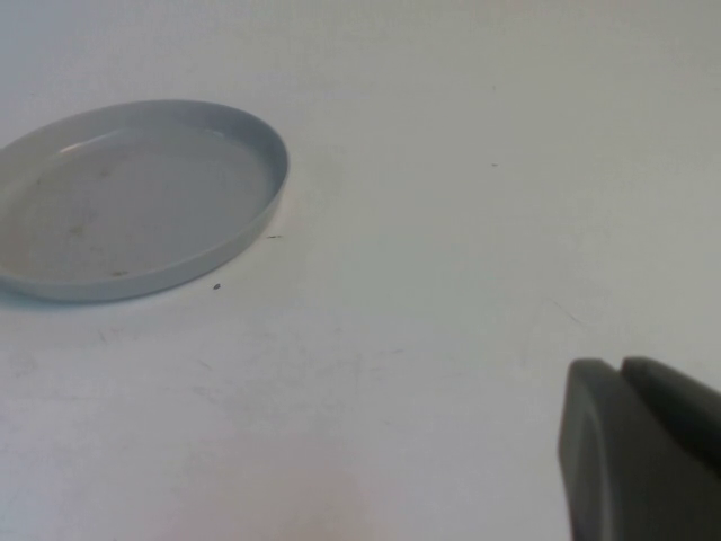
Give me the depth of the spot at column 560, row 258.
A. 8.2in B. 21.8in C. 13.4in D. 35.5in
C. 13.4in
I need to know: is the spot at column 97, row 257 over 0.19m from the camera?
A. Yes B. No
A. Yes
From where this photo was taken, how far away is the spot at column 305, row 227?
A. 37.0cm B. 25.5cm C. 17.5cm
A. 37.0cm
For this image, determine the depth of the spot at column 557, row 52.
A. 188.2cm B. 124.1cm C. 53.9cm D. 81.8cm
C. 53.9cm
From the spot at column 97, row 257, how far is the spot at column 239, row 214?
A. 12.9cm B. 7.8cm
B. 7.8cm
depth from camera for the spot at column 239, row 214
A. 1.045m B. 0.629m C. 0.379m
C. 0.379m
